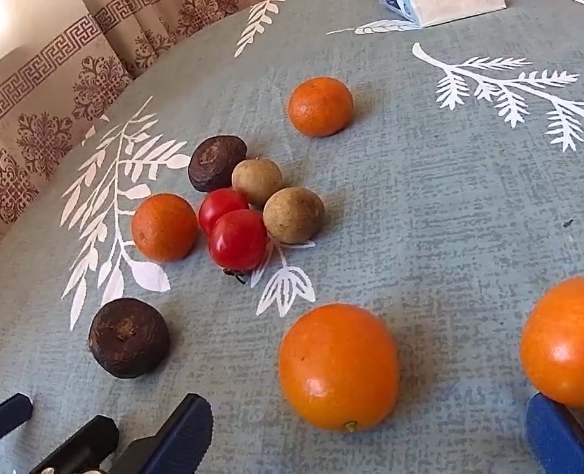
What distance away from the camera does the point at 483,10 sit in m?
0.283

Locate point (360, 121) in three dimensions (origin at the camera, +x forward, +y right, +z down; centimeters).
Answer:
(23.3, 4.0, -7.2)

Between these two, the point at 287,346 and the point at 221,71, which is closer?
the point at 287,346

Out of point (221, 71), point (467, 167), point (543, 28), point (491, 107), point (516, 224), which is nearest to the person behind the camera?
point (516, 224)

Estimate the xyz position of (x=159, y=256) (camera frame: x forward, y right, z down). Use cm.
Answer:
(20.8, -7.4, 0.9)

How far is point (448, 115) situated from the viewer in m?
0.202

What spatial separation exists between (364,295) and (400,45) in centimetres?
23.4

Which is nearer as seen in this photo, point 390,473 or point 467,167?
point 390,473

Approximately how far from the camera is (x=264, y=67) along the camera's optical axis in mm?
367

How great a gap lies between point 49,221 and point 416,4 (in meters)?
0.414

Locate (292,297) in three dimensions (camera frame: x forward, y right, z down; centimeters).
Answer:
(16.4, 0.0, 2.5)

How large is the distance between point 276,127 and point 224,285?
0.136m

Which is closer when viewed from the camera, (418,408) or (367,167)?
(418,408)

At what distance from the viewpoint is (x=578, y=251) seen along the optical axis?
4.56 inches

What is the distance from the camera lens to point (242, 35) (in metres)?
0.491

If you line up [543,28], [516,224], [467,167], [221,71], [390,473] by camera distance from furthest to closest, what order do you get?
[221,71]
[543,28]
[467,167]
[516,224]
[390,473]

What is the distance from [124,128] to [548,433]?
49.1cm

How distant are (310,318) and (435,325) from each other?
0.147ft

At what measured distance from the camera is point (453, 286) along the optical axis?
0.435ft

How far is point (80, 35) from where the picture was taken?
54.0 centimetres

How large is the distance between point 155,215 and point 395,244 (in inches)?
4.98

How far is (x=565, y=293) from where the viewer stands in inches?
3.22

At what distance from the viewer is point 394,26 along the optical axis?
324 millimetres
